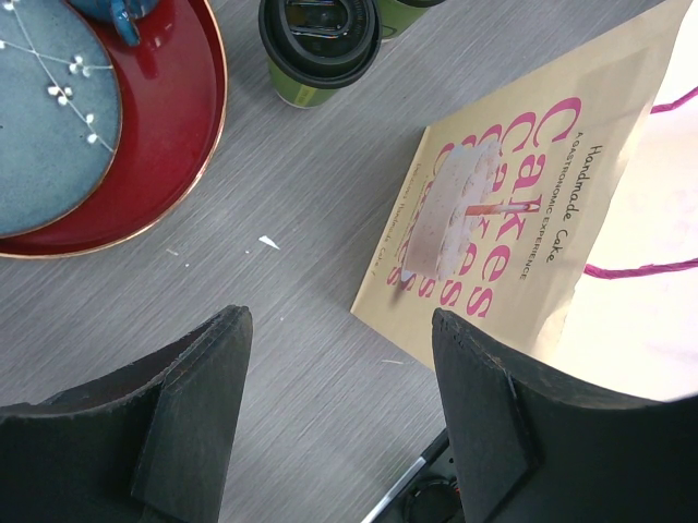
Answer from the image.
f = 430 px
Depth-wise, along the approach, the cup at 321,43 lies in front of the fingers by 0.224 m.
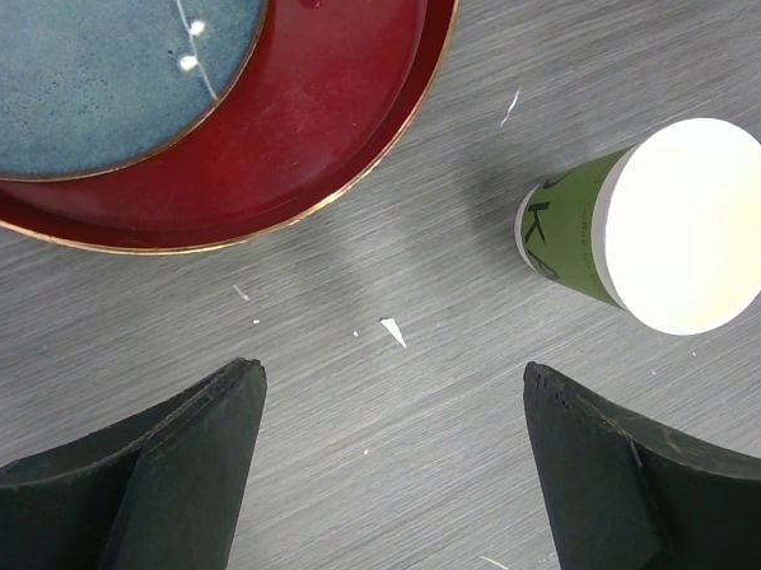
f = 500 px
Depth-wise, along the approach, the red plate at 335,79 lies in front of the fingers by 0.177 m.
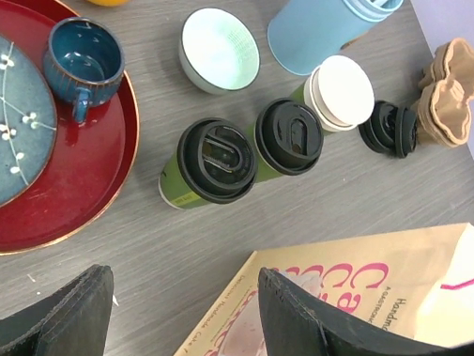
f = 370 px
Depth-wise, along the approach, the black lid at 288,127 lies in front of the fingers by 0.260 m.
